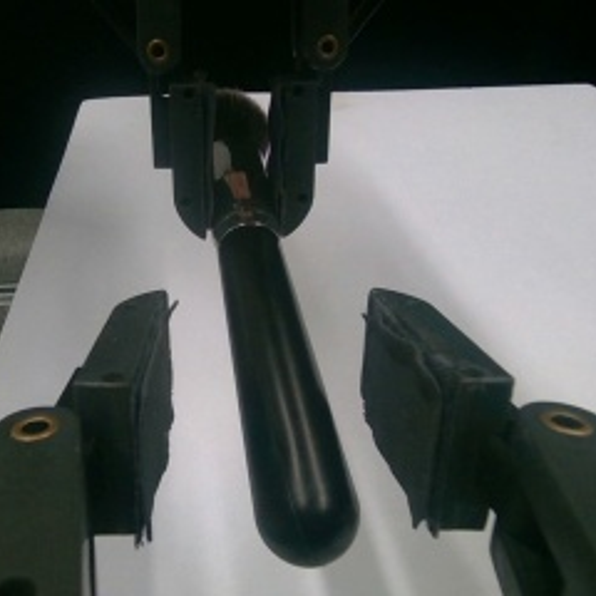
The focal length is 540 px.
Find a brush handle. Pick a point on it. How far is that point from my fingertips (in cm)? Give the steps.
Where the fingertips would meet: at (265, 329), depth ≈ 11.2 cm
Brush handle: at (306, 502), depth ≈ 7.1 cm
Forward = object depth - fingertip depth = 7.1 - 11.2 = -4.1 cm
Right of the fingertips ≈ 0.2 cm
Down from the fingertips ≈ 2.1 cm
Total distance = √(forward² + right² + down²) = √((-4.1)² + 0.2² + 2.1²) = 4.6 cm
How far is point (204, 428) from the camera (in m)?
0.20
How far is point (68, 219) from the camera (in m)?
0.32
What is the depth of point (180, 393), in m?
0.21
